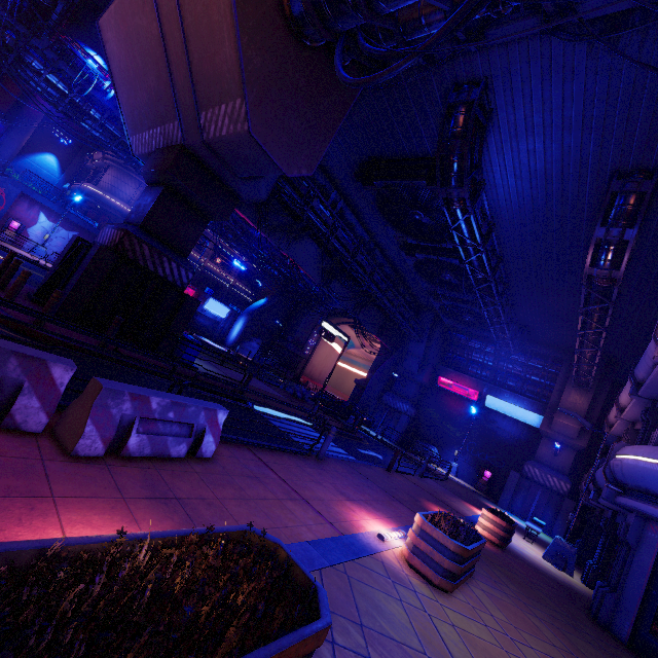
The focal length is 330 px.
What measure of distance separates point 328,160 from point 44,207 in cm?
2573

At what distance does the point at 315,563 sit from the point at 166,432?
2.92 m

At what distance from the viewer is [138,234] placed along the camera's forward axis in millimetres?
11977

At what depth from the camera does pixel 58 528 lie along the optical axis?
9.63 feet

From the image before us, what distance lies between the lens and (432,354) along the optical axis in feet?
103

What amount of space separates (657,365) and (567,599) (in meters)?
7.91

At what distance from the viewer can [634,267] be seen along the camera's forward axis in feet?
46.8

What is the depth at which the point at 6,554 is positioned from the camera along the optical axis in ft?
5.21

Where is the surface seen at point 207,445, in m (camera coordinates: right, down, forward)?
(-2.19, 2.10, 5.92)

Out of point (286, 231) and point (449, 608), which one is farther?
point (286, 231)

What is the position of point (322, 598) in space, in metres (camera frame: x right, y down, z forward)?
(-0.05, 1.99, 2.43)

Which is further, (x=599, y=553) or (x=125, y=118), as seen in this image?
(x=125, y=118)

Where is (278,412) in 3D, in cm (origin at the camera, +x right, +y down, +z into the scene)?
(-229, 377, 1480)

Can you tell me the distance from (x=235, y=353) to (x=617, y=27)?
125 feet

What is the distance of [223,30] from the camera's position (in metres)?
8.69

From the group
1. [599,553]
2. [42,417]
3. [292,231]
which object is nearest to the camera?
[42,417]

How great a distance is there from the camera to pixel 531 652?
518 centimetres

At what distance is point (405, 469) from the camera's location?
19312mm

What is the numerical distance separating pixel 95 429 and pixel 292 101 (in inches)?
398

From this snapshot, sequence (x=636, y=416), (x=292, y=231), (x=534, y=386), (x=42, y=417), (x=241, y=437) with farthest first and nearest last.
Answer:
(x=534, y=386), (x=292, y=231), (x=636, y=416), (x=241, y=437), (x=42, y=417)

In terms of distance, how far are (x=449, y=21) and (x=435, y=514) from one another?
34.1 feet

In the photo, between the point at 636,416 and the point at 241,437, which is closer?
the point at 241,437

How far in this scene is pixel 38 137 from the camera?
1558 inches
